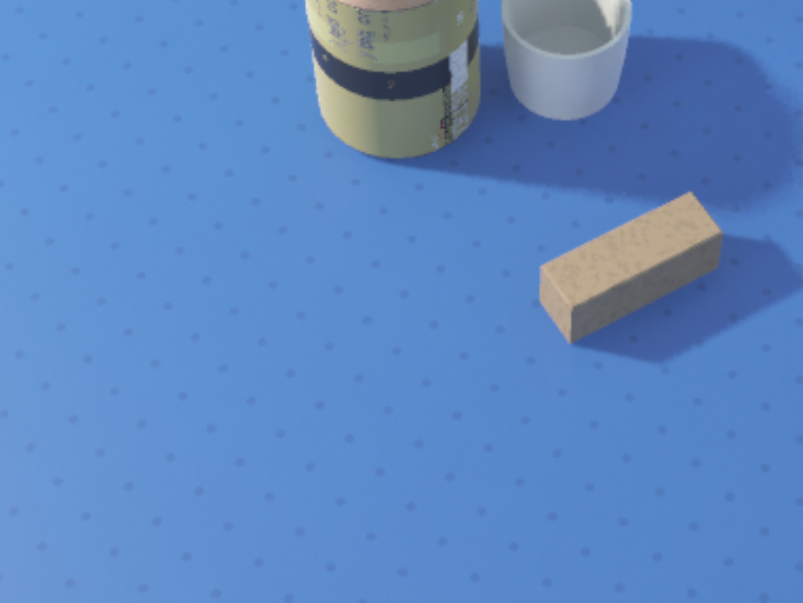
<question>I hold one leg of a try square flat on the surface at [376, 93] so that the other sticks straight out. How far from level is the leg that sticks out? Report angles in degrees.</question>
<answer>roughly 0°</answer>
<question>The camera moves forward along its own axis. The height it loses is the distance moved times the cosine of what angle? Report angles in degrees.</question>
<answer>roughly 32°</answer>
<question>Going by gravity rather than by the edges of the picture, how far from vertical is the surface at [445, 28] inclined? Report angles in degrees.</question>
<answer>roughly 0°</answer>
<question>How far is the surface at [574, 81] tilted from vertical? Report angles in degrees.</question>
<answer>roughly 3°</answer>
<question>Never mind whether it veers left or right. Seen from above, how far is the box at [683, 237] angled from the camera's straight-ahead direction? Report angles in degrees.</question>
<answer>roughly 66°</answer>
